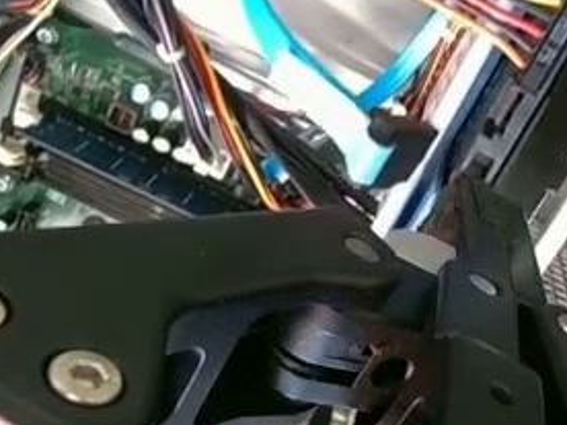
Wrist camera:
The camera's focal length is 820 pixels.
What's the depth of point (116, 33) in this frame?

about 359mm

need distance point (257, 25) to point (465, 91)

about 54mm

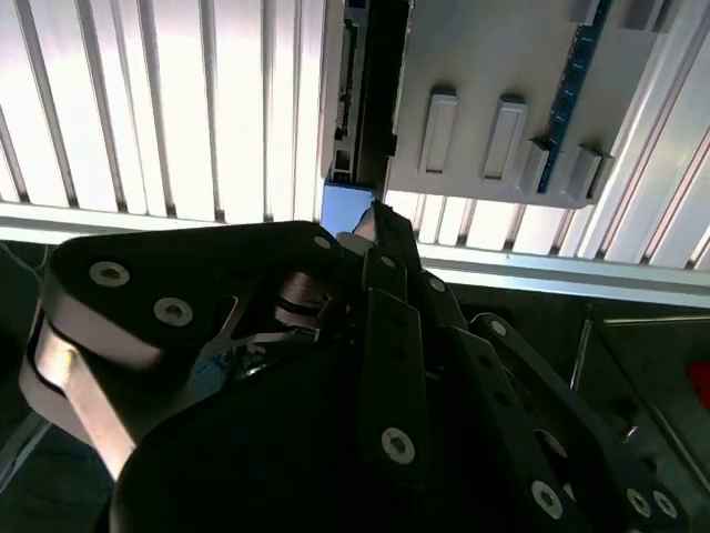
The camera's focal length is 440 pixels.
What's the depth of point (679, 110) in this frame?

about 301mm

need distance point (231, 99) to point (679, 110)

about 312mm

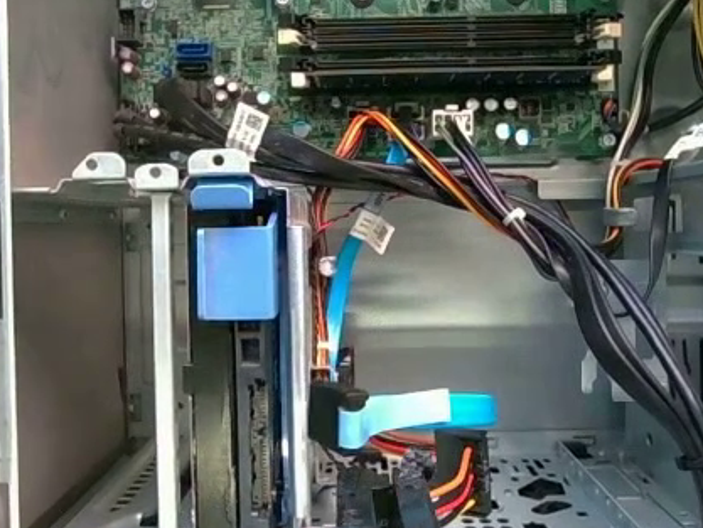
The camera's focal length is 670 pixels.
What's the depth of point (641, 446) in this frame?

about 319mm

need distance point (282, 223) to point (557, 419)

about 218mm

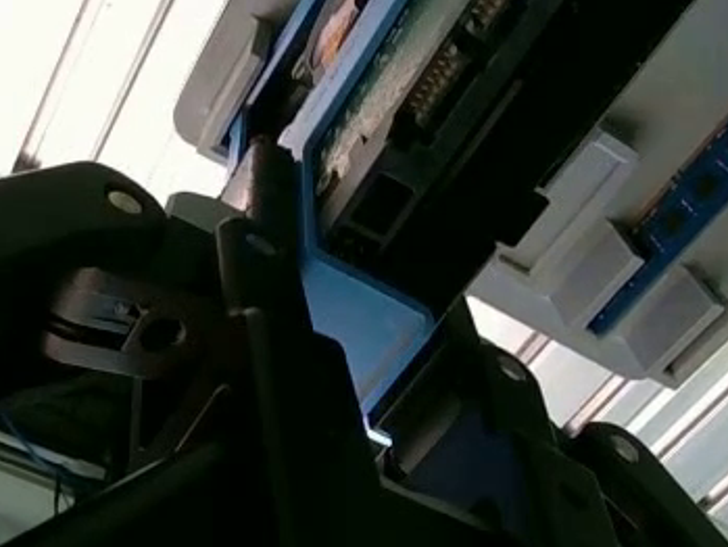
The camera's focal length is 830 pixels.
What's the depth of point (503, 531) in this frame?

about 93mm

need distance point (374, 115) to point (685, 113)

about 182mm

